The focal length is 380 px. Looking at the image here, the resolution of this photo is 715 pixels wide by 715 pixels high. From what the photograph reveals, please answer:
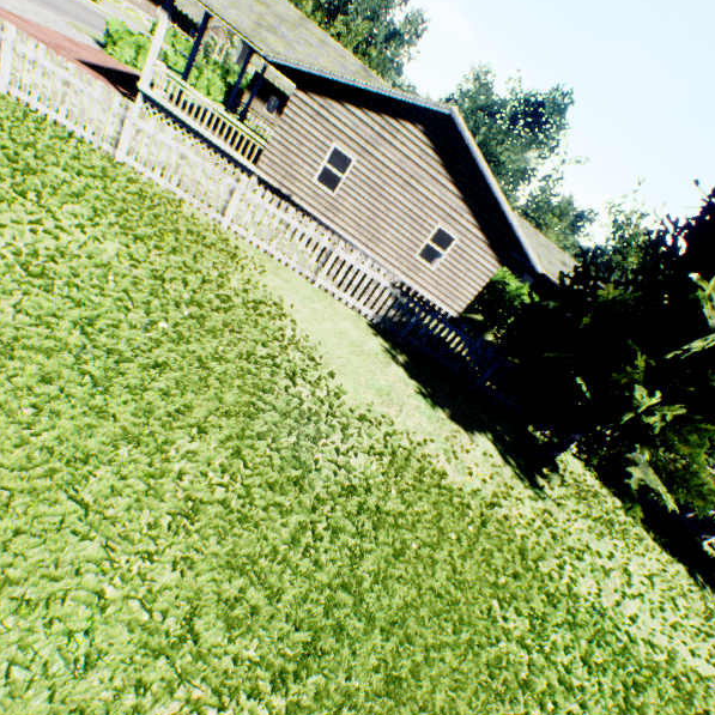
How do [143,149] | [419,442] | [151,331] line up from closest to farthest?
[151,331]
[419,442]
[143,149]

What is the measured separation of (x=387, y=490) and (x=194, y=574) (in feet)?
8.60

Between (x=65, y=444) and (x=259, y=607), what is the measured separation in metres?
1.93

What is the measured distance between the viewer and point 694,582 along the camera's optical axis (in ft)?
30.0

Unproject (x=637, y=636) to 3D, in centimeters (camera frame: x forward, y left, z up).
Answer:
(564, -416, -415)

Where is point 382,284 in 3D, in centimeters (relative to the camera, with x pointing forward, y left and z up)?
(910, -59, 171)

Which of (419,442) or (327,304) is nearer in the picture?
(419,442)

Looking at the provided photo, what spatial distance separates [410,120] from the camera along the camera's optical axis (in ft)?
46.2

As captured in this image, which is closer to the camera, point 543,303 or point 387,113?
point 543,303

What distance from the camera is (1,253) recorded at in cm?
409

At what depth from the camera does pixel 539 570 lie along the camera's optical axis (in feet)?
17.8

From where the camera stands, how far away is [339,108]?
14126 millimetres

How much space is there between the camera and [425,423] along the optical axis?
7.09 m

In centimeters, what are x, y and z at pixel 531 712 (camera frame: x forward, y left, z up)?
(357, -164, -336)

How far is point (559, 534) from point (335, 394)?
485 centimetres

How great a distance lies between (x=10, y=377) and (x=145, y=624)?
2.26m

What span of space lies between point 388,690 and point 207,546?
1808mm

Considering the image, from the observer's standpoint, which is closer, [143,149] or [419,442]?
[419,442]

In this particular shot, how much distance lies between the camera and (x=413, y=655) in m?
3.26

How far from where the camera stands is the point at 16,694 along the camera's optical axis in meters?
1.86

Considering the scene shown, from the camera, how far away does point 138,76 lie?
74.6ft

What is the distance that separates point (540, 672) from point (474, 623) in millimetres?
910

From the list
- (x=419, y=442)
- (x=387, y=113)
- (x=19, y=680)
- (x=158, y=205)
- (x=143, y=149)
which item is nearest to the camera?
(x=19, y=680)
